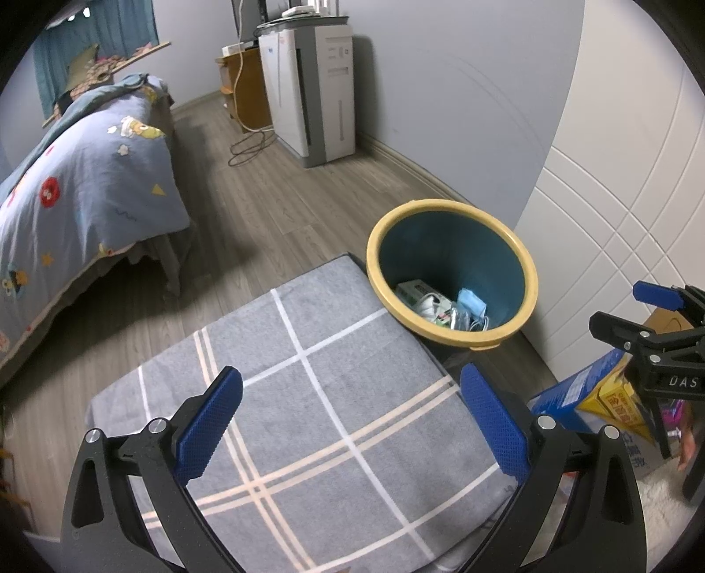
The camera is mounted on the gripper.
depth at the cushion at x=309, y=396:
11.6 in.
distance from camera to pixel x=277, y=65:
27.3 in.
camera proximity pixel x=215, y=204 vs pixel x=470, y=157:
Pixel x=470, y=157.
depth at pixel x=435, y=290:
21.3 in.
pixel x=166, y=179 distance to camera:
18.7 in.
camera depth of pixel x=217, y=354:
12.6 in.
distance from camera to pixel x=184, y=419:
2.7 in.
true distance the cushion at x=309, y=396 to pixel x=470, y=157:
27.5 in.
